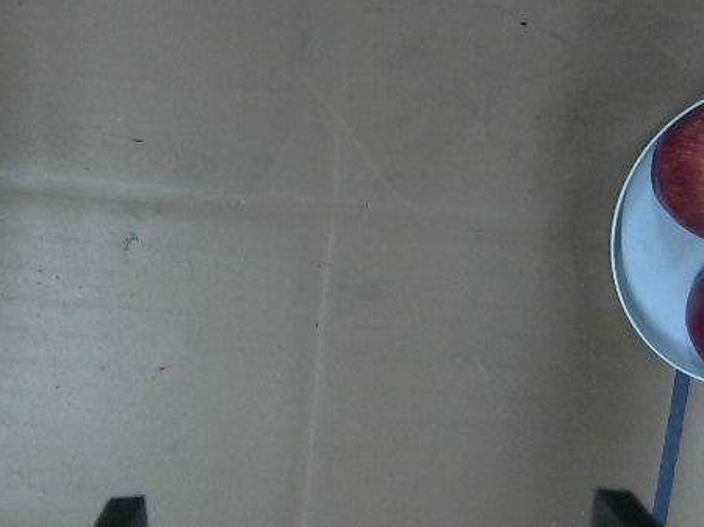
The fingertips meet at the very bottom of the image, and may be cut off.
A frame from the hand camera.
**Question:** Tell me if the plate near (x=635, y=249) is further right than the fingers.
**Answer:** Yes

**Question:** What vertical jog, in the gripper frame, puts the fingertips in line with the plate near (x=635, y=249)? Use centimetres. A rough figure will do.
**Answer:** Up 3 centimetres

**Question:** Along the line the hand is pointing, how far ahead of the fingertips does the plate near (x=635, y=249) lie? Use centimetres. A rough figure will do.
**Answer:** About 28 centimetres

